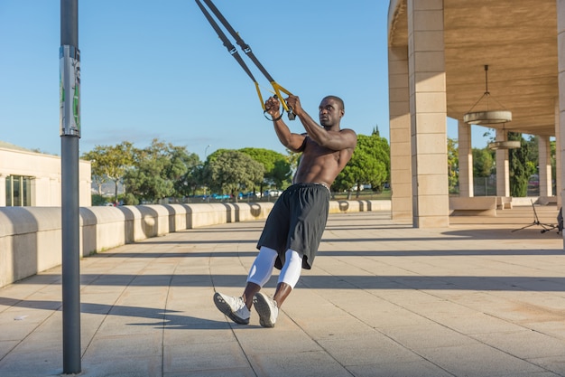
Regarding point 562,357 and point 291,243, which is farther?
point 291,243

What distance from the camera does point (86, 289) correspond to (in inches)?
291

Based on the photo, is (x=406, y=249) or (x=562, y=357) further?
(x=406, y=249)

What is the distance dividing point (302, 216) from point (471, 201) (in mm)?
24202

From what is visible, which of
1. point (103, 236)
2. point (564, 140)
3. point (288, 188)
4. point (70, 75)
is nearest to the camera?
point (70, 75)

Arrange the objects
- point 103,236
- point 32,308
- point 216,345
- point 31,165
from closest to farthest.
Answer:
point 216,345, point 32,308, point 103,236, point 31,165

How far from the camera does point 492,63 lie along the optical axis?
29.4m

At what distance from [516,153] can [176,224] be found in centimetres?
5409

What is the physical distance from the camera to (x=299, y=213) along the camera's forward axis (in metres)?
4.85

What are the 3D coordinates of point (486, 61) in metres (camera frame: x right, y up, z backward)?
(8.97, 5.57, -29.00)

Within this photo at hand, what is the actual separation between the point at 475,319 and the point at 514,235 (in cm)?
1110

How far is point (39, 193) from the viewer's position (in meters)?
52.0

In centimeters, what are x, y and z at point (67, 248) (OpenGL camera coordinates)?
(-116, -32, -354)

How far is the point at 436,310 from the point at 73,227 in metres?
3.14

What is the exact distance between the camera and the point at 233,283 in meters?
7.66

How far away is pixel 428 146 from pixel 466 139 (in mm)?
28326

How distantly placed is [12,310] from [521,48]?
981 inches

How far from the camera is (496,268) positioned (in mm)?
8461

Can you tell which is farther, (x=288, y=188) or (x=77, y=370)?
(x=288, y=188)

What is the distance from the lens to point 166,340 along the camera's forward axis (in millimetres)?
4473

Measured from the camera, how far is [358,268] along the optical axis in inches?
353

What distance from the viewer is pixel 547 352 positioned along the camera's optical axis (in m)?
3.80

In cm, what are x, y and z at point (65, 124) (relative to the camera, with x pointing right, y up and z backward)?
(-117, 35, -355)
